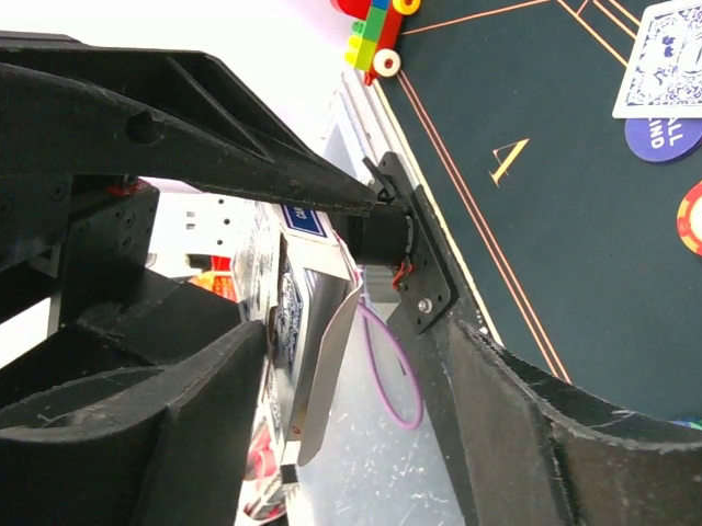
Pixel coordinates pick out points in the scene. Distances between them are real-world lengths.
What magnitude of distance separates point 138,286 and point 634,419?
0.178m

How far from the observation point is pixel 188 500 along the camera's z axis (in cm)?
7.9

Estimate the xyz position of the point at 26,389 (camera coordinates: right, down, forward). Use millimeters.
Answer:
(-94, 37, 137)

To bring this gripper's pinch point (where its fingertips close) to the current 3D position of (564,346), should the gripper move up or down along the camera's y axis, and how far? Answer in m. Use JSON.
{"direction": "down", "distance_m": 0.028}

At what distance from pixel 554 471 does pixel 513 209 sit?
1.061ft

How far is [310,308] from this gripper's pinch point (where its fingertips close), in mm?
39

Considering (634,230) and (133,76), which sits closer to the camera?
(133,76)

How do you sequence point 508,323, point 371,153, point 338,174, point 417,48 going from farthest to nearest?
point 371,153, point 417,48, point 508,323, point 338,174

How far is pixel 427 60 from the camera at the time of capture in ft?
1.585

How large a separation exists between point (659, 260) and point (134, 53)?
27.2 centimetres

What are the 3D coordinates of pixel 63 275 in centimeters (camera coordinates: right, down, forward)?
(-9.3, 0.4, 15.4)

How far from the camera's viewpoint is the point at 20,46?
101mm

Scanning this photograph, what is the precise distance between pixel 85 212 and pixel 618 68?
303 millimetres

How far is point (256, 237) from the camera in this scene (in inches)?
6.75

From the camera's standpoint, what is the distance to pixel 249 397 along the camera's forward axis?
121 millimetres

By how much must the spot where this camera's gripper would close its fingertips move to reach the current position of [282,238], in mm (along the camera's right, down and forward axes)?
(-19, -35, -15)

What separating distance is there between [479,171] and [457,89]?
0.290ft

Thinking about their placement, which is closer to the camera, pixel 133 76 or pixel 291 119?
pixel 133 76

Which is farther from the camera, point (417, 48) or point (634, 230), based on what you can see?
point (417, 48)

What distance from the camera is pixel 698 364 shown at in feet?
0.790

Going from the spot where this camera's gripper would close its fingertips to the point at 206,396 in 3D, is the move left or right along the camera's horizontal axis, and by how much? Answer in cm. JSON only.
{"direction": "left", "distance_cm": 2.7}

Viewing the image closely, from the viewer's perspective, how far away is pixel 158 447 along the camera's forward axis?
0.220ft

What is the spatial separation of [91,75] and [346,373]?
0.527m

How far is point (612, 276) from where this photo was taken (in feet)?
0.944

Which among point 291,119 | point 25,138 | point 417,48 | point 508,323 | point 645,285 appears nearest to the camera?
point 25,138

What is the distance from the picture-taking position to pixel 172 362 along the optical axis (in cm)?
16.3

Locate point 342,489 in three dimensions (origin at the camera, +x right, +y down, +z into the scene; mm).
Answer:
(-10, 290, 605)
